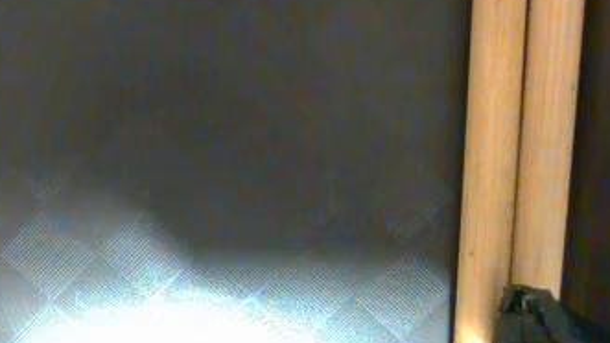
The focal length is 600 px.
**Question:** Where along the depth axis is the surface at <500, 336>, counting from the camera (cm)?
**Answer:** 9.8 centimeters

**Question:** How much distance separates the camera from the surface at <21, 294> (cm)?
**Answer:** 10.4 centimeters

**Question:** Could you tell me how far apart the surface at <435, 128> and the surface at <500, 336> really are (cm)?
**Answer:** 3.4 centimeters

